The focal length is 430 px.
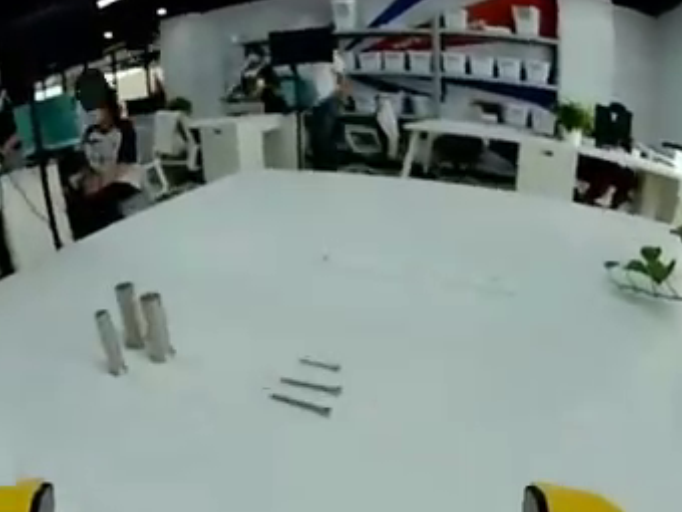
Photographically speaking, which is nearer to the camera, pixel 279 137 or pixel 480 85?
pixel 279 137

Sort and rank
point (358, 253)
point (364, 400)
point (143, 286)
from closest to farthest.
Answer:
point (364, 400) → point (143, 286) → point (358, 253)

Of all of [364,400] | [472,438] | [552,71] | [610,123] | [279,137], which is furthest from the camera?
[552,71]

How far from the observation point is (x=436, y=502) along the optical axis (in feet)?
0.767

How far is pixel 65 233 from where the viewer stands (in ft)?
6.544

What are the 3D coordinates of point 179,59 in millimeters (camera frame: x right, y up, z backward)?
(-2164, 2887, -5344)

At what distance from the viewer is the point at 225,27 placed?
17.783 feet

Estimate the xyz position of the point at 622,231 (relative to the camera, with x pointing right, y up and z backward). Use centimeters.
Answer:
(62.5, 7.0, -79.0)

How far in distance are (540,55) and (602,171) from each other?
6.710 ft

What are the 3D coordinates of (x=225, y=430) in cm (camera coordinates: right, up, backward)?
(-8.2, -12.8, -28.6)

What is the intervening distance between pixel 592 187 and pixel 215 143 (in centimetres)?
329.8

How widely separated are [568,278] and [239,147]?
126.54 inches

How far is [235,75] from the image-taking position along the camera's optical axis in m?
5.481

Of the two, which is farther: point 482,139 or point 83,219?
point 482,139

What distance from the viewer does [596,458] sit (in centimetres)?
25.8

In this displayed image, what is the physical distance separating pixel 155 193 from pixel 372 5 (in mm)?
4161

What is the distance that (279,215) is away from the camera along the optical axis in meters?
0.780

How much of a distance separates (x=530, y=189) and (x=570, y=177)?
304 mm

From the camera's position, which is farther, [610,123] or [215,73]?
[215,73]

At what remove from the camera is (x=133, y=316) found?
372mm

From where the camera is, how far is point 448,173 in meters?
4.032

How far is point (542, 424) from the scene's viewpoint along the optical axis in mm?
297

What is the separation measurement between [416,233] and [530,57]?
495.9 cm
